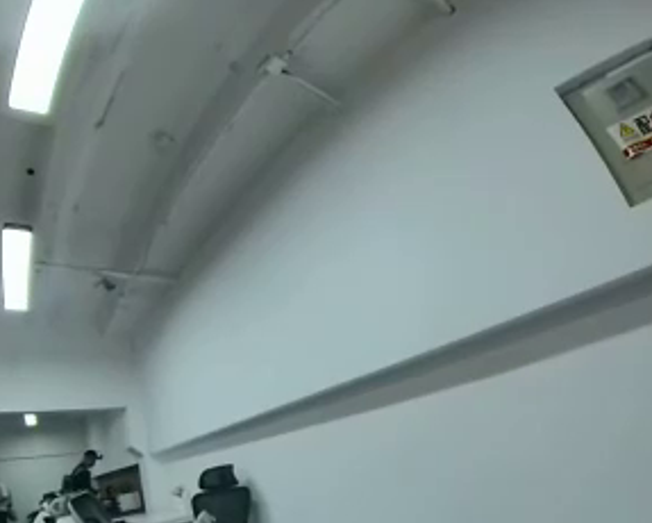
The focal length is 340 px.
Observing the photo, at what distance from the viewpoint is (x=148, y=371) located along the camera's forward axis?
348.2cm

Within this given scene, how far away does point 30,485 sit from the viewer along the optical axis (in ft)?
11.650

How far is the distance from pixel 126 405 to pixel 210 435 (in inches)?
70.23

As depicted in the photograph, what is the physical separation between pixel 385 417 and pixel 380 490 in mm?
383

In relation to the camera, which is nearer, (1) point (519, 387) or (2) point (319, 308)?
(1) point (519, 387)

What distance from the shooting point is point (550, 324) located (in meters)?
1.159

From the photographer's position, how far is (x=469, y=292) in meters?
1.274

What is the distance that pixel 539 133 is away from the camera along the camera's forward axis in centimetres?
124.3

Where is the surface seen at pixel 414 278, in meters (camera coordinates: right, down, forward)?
(0.373, 0.063, 1.457)

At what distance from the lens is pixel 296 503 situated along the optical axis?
1776 mm

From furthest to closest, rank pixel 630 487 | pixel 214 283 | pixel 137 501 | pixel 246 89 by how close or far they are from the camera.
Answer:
pixel 137 501 → pixel 214 283 → pixel 246 89 → pixel 630 487

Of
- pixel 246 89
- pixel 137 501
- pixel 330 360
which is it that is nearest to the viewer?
pixel 330 360

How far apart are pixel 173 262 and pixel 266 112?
65.44 inches

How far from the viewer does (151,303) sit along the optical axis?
3568 mm

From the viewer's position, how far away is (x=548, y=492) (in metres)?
0.947

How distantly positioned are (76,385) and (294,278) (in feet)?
10.637

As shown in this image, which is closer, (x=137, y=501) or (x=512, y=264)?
(x=512, y=264)

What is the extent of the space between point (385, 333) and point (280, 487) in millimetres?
1357

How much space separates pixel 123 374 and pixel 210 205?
102.28 inches

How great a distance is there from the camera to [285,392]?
1.845 m

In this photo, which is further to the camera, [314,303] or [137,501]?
[137,501]

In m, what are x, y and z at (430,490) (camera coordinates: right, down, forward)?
(0.488, 0.987, 1.259)

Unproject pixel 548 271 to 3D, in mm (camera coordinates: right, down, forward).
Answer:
(758, -6, 1092)
